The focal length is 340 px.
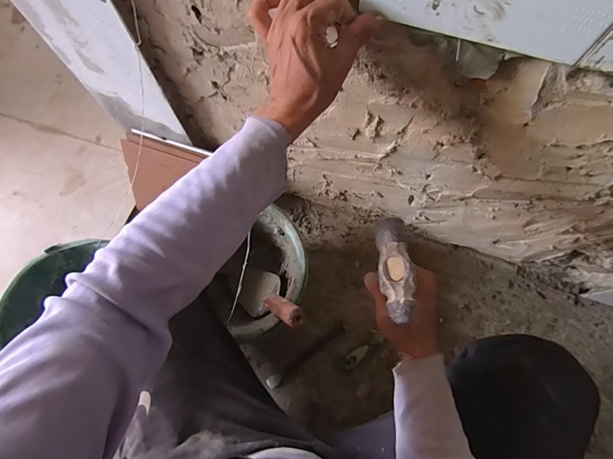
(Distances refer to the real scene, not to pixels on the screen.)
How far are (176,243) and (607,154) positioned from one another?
481 mm

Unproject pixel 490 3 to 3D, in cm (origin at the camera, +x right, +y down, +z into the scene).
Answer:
(15.1, -18.6, 27.6)

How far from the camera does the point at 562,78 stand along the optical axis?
32.7cm

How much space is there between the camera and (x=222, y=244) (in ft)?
1.100

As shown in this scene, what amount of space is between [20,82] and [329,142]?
100.0 centimetres

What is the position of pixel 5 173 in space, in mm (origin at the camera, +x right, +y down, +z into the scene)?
(-765, -143, 854)

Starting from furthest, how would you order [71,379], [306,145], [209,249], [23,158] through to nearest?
[23,158], [306,145], [209,249], [71,379]

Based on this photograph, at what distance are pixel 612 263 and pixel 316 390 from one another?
0.625m

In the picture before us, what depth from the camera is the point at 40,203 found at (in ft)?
2.705

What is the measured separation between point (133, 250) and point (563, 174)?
518mm

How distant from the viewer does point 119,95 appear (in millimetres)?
598

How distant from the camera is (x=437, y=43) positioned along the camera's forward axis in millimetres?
331

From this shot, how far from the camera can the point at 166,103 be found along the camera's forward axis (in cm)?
57.5

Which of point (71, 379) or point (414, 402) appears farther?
point (414, 402)

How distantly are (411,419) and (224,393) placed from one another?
0.240m

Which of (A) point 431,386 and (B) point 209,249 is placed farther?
(A) point 431,386

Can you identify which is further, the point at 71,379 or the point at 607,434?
the point at 607,434

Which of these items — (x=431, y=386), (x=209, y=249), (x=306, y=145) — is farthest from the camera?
(x=306, y=145)

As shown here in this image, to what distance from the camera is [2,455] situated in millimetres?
174

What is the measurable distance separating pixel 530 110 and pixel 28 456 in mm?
506

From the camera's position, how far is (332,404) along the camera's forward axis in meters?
0.690

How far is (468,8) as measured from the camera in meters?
0.286

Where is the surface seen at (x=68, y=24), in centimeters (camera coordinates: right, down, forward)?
(-33.0, -28.5, 46.7)
